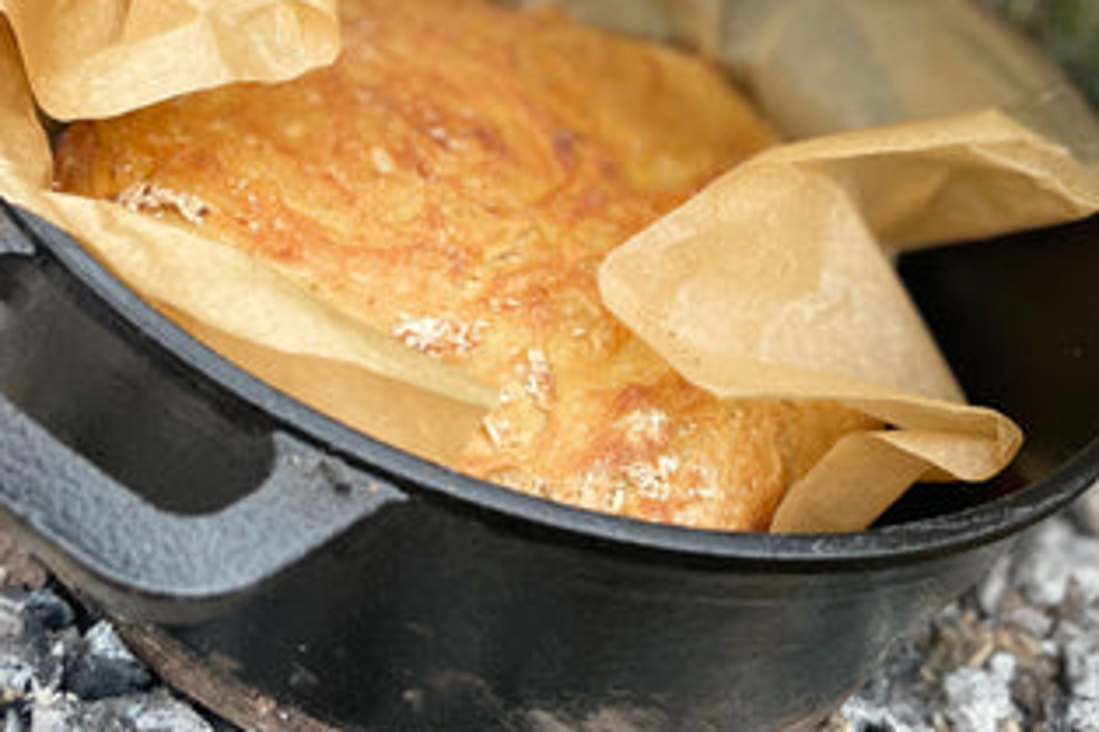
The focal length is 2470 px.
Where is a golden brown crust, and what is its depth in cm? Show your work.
Position in the image: (484, 225)
Edge pixels: (239, 85), (820, 450)
Size in the image = sqrt((820 - 239)^2 + (450 - 85)^2) = 686 px
True size: about 18.0 cm
Distance = focal length * true size / size in the image = 2470 * 18.0 / 686 = 64.8 cm
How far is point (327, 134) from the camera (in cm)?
66.2
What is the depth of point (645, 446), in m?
0.61
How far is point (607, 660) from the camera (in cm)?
54.2
